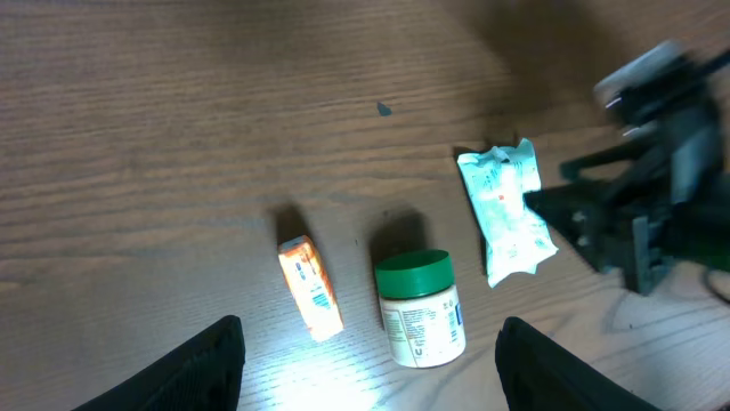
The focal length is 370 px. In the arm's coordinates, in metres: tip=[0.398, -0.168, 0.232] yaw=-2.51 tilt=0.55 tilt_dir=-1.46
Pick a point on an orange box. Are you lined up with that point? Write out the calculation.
Orange box: pixel (305, 273)
Spot straight below the gripper: (293, 254)
Gap right in the picture ≈ 0.009 m
Gap up in the picture ≈ -0.015 m
Picture right, in the arm's axes = (cos(yaw), sin(yaw)) = (cos(-2.51), sin(-2.51)) = (-0.807, -0.590)
Picture up, in the arm's axes = (-sin(yaw), cos(yaw)) = (0.590, -0.807)
Move = gap right × picture right + gap up × picture up = 0.009 × (-0.807, -0.590) + (-0.015) × (0.590, -0.807) = (-0.016, 0.007) m
New position = tip + move = (0.398, -0.168) + (-0.016, 0.007) = (0.382, -0.161) m
Length of the move = √((-0.016)² + 0.007²) = 0.017 m
Lined up (within 0.02 m)? 0.017 < 0.02, so yes
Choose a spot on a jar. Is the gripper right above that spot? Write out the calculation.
Jar: pixel (414, 275)
Spot straight below the gripper: (293, 254)
Gap right in the picture ≈ 0.092 m
Gap up in the picture ≈ -0.018 m
Picture right, in the arm's axes = (cos(yaw), sin(yaw)) = (cos(-2.51), sin(-2.51)) = (-0.807, -0.590)
Picture up, in the arm's axes = (-sin(yaw), cos(yaw)) = (0.590, -0.807)
Move = gap right × picture right + gap up × picture up = 0.092 × (-0.807, -0.590) + (-0.018) × (0.590, -0.807) = (-0.085, -0.040) m
New position = tip + move = (0.398, -0.168) + (-0.085, -0.040) = (0.313, -0.208) m
Length of the move = √((-0.085)² + (-0.040)²) = 0.094 m
Lined up (within 0.02 m)? 0.094 ≥ 0.02, so no
